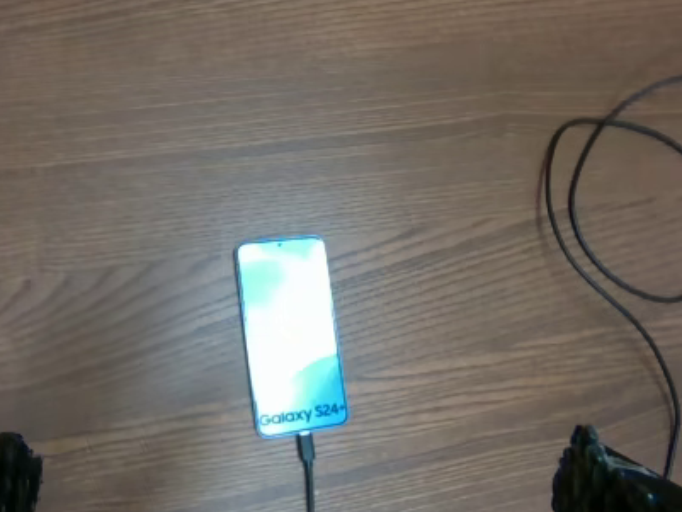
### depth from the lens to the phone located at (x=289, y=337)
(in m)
About 0.450 m

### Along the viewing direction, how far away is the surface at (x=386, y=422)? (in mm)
About 466 mm

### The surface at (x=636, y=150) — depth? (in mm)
About 597 mm

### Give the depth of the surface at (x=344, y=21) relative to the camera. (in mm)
About 533 mm

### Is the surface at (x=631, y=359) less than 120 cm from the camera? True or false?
True

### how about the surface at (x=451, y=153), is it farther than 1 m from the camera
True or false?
False

